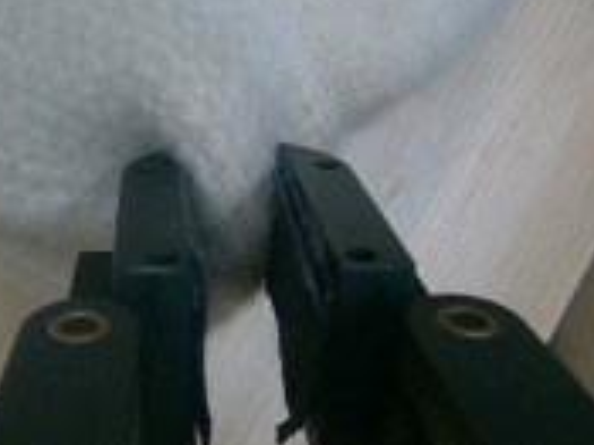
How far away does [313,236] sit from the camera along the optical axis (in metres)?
0.091

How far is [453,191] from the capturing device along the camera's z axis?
18.6 centimetres

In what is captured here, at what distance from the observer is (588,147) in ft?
0.649

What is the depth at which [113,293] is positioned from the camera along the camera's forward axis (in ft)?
0.257

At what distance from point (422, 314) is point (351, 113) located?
0.077 metres

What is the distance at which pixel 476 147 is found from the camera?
0.189 meters

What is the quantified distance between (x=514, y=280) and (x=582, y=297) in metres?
0.040

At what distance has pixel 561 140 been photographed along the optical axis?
196 mm

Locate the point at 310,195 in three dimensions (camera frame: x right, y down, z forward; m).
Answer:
(0.001, -0.004, 0.098)

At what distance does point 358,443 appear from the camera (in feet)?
0.290

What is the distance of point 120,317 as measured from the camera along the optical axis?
75mm

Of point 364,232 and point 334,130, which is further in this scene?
point 334,130

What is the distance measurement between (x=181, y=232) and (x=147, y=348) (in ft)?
0.046

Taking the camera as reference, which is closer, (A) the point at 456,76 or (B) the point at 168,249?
(B) the point at 168,249

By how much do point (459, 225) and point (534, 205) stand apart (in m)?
0.021

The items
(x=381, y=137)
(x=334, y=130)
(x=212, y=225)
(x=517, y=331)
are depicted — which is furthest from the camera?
(x=381, y=137)

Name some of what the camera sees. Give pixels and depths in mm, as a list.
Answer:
- cream fabric (174, 22): 112 mm

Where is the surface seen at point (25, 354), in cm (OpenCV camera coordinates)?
(-2.6, 1.3, 6.8)
